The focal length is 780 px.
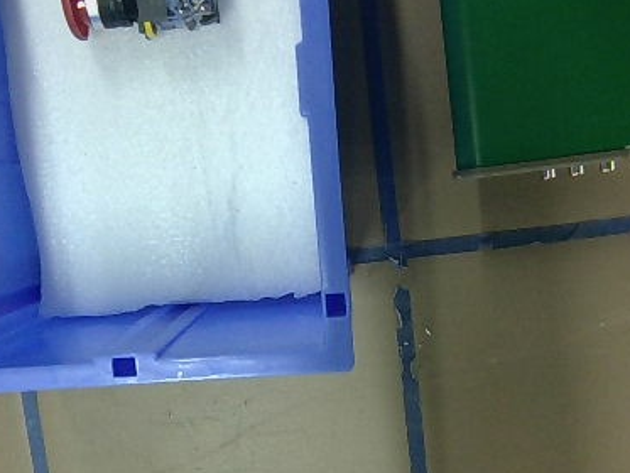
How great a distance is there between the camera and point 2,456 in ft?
1.604

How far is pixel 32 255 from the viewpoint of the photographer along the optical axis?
0.453m

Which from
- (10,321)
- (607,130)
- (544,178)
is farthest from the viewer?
(544,178)

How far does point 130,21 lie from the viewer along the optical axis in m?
0.417

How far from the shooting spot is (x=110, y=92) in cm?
43.8

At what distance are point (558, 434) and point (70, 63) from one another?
1.177 feet

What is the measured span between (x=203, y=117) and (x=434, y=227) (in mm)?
149

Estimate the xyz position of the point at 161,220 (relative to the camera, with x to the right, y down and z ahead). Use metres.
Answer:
(-0.087, -0.009, 0.440)

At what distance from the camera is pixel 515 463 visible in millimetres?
477

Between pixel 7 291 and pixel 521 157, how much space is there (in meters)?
0.279

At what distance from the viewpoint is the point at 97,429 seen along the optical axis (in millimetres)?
485

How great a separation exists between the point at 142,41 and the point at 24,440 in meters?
0.260

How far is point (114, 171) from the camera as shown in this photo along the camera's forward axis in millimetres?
440

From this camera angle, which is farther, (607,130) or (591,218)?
(591,218)

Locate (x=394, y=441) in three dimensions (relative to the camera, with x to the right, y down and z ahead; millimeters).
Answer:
(49, 127, 478)

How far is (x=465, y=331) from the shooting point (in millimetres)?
472

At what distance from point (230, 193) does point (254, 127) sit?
38mm

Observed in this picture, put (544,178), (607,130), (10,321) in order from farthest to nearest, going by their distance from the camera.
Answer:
(544,178) > (10,321) > (607,130)

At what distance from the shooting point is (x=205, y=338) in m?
0.373

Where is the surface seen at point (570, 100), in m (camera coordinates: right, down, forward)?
(0.122, -0.065, 0.389)

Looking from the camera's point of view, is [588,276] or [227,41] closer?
[227,41]

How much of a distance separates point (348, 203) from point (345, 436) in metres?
0.144
